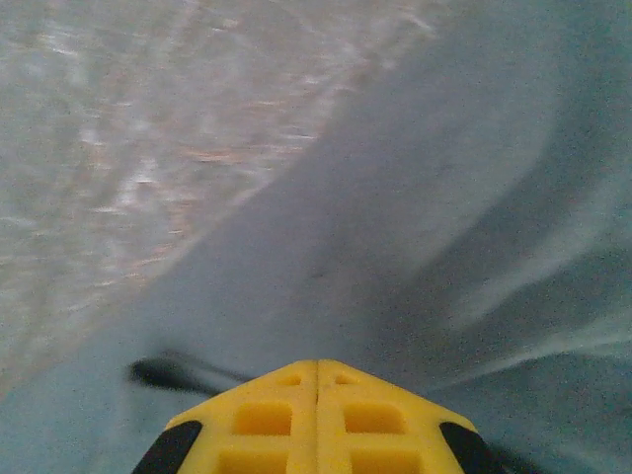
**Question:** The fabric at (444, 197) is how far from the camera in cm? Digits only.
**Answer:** 11.9

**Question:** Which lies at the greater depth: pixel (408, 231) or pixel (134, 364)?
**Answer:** pixel (134, 364)

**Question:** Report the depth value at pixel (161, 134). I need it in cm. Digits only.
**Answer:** 14.7

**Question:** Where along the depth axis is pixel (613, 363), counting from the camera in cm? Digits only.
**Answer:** 10.9

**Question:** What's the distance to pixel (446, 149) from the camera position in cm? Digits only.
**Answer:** 11.8

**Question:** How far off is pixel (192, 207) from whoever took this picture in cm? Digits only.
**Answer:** 14.6

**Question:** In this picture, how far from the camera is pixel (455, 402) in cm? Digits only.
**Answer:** 12.3

